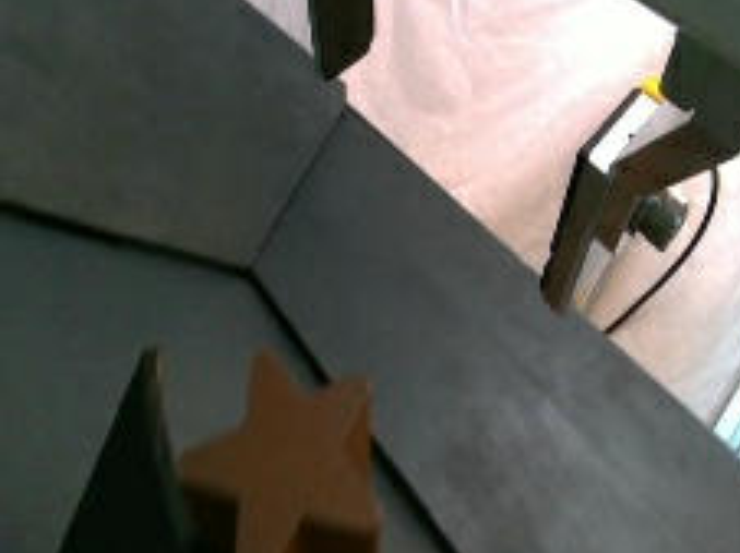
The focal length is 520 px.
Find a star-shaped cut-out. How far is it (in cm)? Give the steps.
Location: (286, 499)
Opposite edges: (194, 512), (378, 512)
Size in the image = 378 - 194 = 184 px
Actual size ≈ 4.9 cm
Depth = focal length · actual size / size in the image = 520 · 4.9 / 184 = 13.8 cm
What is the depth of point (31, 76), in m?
0.329
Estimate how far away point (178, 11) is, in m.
0.431
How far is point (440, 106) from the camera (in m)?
0.664
